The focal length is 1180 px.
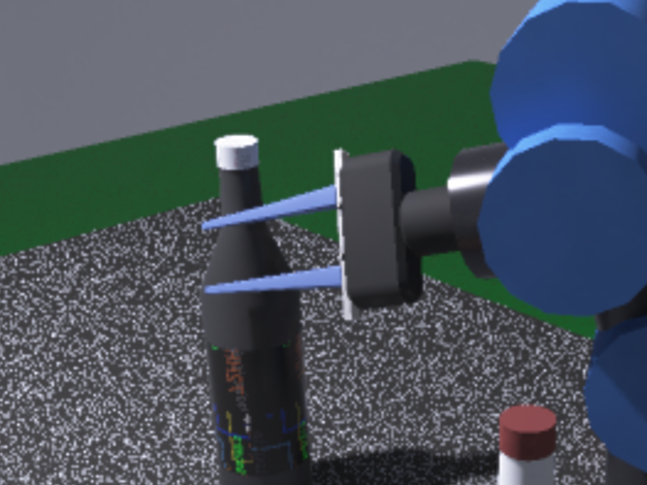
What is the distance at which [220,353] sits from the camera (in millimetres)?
900

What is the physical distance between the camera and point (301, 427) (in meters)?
0.934

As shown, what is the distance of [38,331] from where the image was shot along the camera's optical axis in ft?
4.316

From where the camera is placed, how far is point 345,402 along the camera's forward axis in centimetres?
111.8

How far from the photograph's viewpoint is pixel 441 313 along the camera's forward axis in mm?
1299

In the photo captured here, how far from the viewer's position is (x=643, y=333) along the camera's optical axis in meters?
0.698

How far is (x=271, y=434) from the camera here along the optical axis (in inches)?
36.11

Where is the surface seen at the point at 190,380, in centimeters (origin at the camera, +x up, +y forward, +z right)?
(-13.8, 118.2, -13.1)

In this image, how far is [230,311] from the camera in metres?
0.881

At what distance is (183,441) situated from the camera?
1.068 meters
